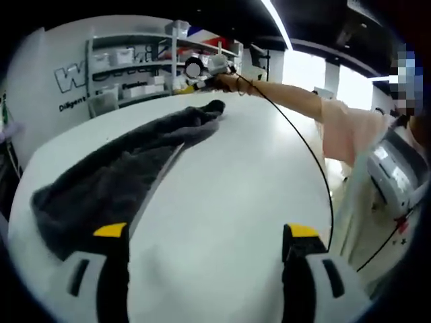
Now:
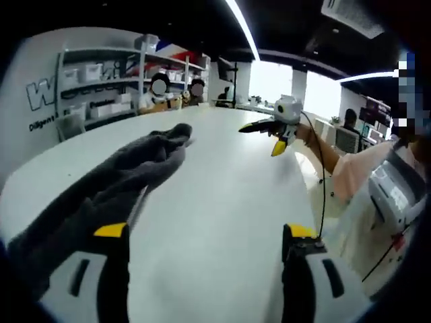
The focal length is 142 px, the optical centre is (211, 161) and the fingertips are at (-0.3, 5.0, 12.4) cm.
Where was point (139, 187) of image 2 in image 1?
[176, 143]
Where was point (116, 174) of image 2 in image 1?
[155, 135]
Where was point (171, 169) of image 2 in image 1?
[205, 134]
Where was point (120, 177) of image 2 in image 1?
[158, 138]
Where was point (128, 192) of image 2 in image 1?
[167, 146]
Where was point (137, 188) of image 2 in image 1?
[174, 144]
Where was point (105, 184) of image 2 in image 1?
[144, 142]
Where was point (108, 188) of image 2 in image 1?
[146, 145]
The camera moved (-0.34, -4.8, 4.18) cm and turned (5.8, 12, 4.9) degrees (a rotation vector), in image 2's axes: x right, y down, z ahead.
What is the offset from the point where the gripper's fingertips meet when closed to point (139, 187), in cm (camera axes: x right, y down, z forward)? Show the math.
Match in image 1: (176, 143)
Lens distortion: too large to triangulate
Depth ≈ 24.4 cm
Right of the camera ≈ -13.9 cm
Down from the camera ≈ 4.9 cm
From the fingertips = (right, down, depth) - fingertips = (-13.9, 4.9, 24.4) - (-0.3, 5.0, 12.4) = (-13.6, -0.1, 12.0) cm
Between the fingers? no
